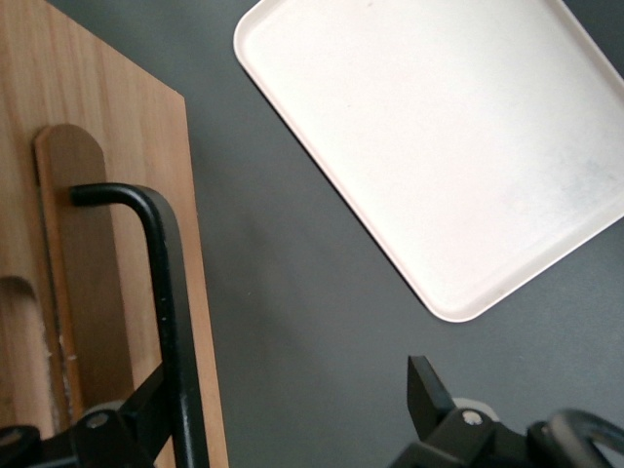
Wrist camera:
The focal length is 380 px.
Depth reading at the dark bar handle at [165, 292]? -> 0.125 m
